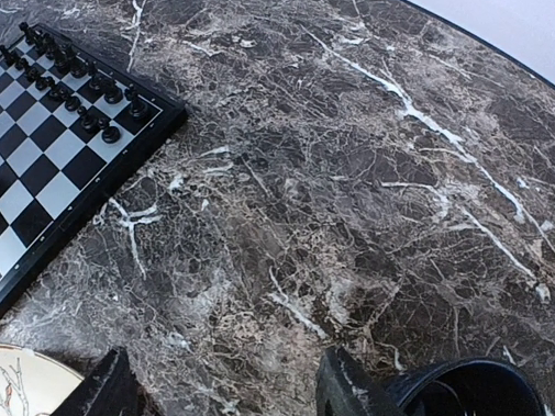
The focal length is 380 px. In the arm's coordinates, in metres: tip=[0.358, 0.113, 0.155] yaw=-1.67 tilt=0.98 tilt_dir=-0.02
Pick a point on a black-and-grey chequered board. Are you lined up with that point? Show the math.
Black-and-grey chequered board: pixel (19, 162)
Spot straight below the gripper: (255, 371)
Offset right in the picture ≈ -0.206 m
Offset up in the picture ≈ 0.165 m
Picture right, in the arm's axes = (cos(yaw), sin(yaw)) = (cos(-1.67), sin(-1.67)) = (-0.099, -0.995)
Picture up, in the arm's axes = (-sin(yaw), cos(yaw)) = (0.995, -0.099)
Move = offset right · picture right + offset up · picture up = -0.206 · (-0.099, -0.995) + 0.165 · (0.995, -0.099) = (0.185, 0.189) m
New position = tip + move = (0.358, 0.113) + (0.185, 0.189) = (0.543, 0.302) m
Distance to move = √(0.185² + 0.189²) = 0.264 m
Lined up (within 0.02 m)? 0.264 ≥ 0.02, so no
